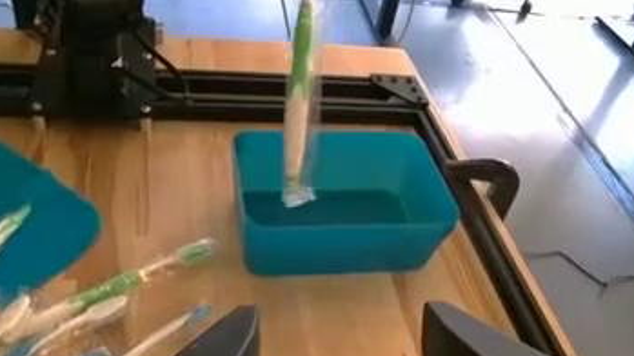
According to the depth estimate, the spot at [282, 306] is 48 cm from the camera.
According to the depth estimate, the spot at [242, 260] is 51 cm from the camera.
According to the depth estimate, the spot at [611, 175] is 230 cm from the camera.
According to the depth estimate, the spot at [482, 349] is 8 cm from the camera.
